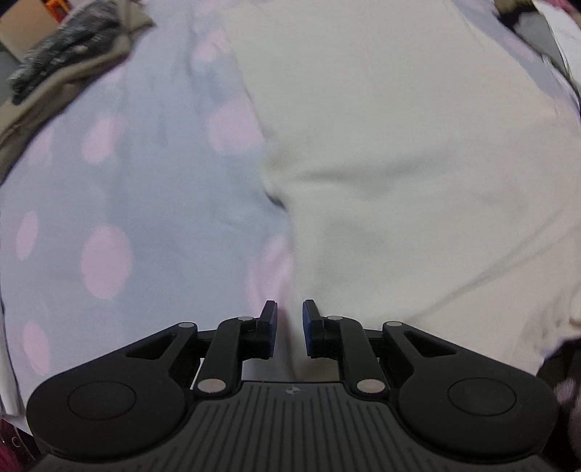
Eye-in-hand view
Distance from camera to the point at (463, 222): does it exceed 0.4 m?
nope

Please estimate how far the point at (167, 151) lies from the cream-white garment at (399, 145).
0.210 m

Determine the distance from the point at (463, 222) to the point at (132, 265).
0.277 m

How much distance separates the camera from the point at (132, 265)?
0.208 m

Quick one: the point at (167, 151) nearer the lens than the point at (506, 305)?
nope

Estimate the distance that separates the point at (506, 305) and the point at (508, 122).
0.201 m

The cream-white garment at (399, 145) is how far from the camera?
0.204 m

